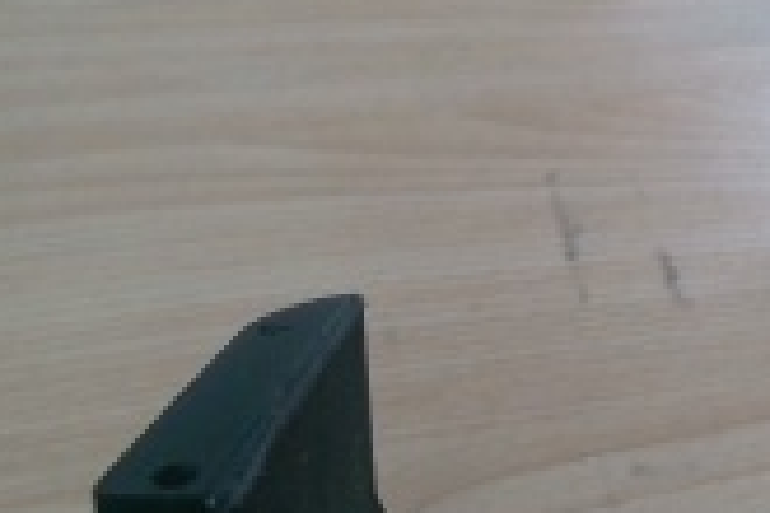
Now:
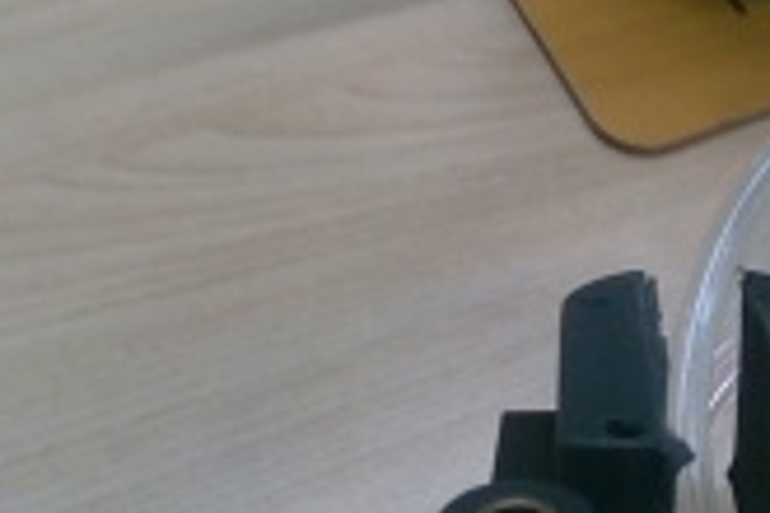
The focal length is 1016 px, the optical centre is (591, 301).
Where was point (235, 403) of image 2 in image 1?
out of view
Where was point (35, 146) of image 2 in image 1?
[684, 73]
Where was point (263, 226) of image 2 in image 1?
out of view
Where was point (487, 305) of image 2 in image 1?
out of view
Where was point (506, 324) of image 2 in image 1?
out of view
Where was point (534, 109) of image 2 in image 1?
out of view
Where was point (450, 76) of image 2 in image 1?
out of view
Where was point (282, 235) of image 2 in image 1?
out of view
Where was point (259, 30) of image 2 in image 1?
out of view
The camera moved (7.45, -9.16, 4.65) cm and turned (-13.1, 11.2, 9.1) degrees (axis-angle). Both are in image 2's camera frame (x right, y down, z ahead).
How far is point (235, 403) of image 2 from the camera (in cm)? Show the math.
Same point in image 1: out of view, so can't triangulate
Depth by eye ≈ 19.1 cm
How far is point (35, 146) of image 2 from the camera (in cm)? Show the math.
Same point in image 1: (684, 73)
Lens distortion: small
Corrected for the turn = (684, 73) rotated by (13.1, -11.2, -9.1) degrees = (424, -187)
Disparity in x = 424 - 35 = 389 px
Pixels from centre = 424 - 591 = -167 px
Depth = (focal length × move right - pixels from centre × move ahead) / disparity = (1016 × 7.45 - (-167) × 4.65) / 389 = (7569.2 - (-776.55)) / 389 = 8345.75 / 389 = 21.5 cm
